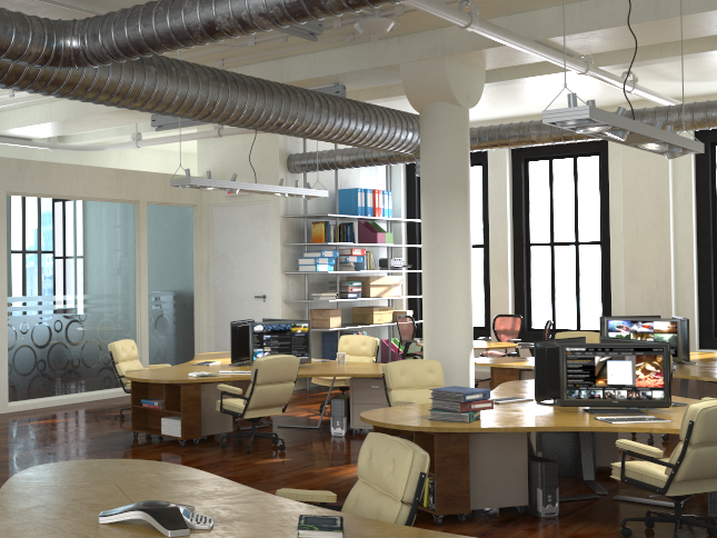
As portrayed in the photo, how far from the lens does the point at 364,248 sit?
18.1 m

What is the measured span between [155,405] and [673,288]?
355 inches

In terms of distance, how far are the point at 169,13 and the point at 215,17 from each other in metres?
0.37

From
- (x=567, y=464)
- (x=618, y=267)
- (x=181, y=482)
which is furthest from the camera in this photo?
(x=618, y=267)

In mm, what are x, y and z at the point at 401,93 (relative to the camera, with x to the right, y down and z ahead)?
(552, -2405, 14185)

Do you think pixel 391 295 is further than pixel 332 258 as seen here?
Yes

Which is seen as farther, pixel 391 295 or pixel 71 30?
pixel 391 295

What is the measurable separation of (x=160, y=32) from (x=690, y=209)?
473 inches

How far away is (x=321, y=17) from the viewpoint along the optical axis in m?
5.91

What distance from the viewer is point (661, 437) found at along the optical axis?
39.5ft

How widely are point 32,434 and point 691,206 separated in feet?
34.8

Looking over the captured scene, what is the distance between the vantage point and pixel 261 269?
16.0m

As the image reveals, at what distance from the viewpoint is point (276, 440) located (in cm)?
1094

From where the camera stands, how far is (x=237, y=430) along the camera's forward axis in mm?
11838

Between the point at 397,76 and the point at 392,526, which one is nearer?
the point at 392,526

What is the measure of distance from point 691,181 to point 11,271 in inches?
405

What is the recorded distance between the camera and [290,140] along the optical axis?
52.9 ft

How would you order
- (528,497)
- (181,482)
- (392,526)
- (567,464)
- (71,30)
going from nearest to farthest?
(392,526), (181,482), (71,30), (528,497), (567,464)

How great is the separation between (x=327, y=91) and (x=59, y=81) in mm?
5206

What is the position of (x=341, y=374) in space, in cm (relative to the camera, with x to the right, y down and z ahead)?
(-20, 118, 1142)

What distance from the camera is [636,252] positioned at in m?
16.8

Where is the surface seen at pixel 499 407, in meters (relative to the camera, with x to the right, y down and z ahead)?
(1.12, 1.15, 8.87)

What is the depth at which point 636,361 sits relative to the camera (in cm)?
870
